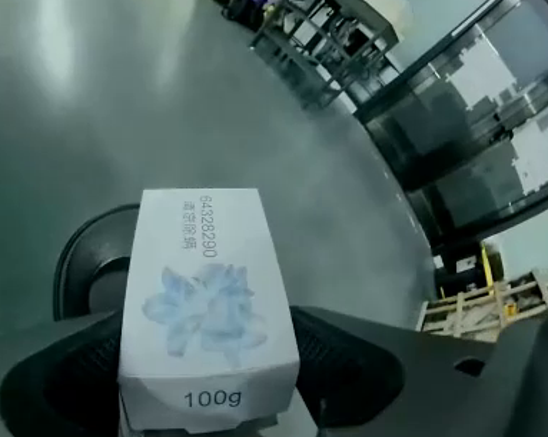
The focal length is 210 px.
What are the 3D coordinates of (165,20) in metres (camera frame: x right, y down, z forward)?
(-0.568, -1.218, 0.899)

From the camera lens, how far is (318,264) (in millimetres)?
847

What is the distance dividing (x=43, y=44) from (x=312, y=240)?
4.361 ft

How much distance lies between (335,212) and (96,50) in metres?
1.285

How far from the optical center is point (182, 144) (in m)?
0.631

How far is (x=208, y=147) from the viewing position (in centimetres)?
70.2

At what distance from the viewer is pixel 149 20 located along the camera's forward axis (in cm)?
80.8

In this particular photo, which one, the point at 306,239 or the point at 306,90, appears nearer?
the point at 306,239

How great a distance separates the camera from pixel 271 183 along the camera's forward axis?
84.4 cm

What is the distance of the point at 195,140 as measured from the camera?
26.60 inches

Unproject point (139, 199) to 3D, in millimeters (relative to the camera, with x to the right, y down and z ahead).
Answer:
(-338, -48, 476)

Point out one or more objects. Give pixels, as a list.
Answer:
- bin (87, 263)
- carton (209, 300)

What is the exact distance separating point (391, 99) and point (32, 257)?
2.665 meters

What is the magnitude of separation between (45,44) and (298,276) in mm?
1305

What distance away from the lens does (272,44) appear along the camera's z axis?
1.608 m

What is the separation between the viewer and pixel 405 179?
2.175 m

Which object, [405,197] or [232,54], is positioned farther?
[405,197]

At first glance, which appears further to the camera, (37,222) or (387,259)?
(387,259)
